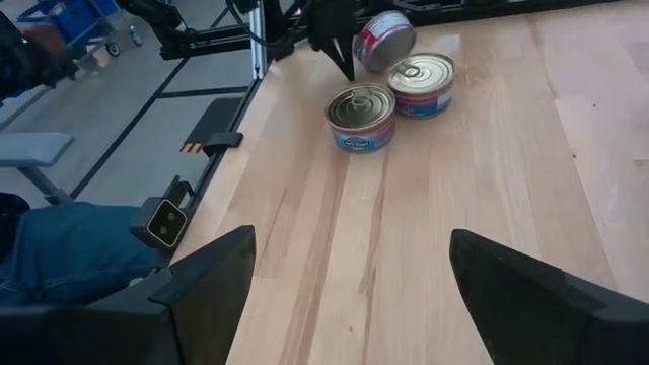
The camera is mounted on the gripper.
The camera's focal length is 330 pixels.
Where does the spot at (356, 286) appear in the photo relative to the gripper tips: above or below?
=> In the photo, the spot at (356, 286) is below the gripper tips.
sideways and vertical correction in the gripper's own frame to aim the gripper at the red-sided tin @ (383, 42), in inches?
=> Go 2.5 inches right and 3.1 inches up.
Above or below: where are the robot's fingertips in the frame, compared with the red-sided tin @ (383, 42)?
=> In the frame, the robot's fingertips are below the red-sided tin @ (383, 42).
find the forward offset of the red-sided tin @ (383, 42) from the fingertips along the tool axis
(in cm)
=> 35.9 centimeters along the approach axis.
